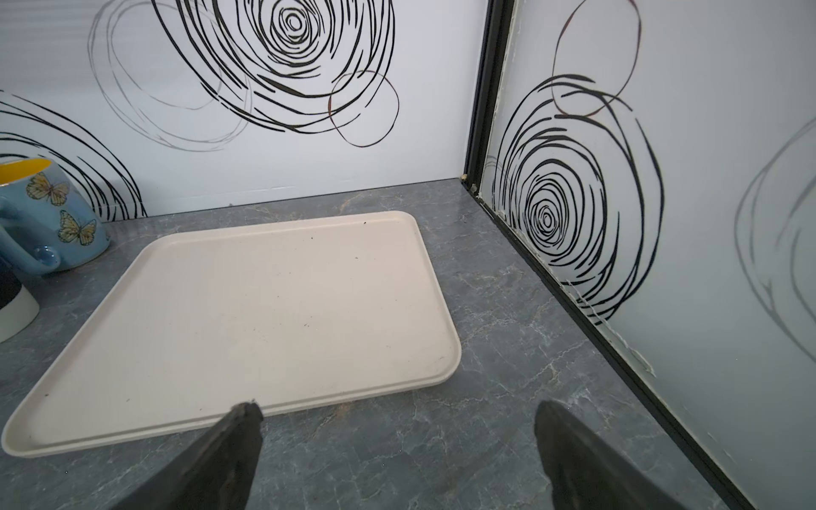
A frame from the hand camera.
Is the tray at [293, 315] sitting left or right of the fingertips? Looks like left.
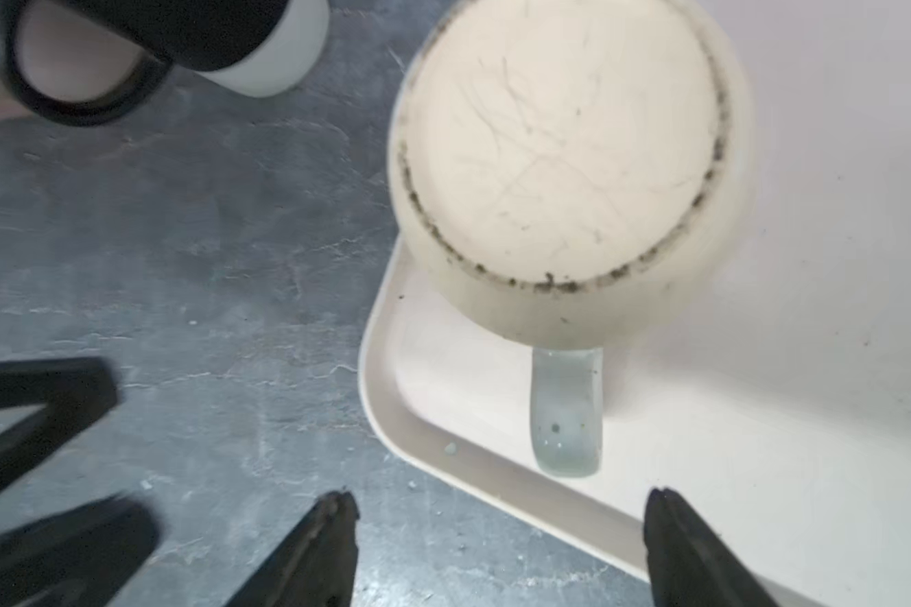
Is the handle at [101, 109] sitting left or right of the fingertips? Looks like left.
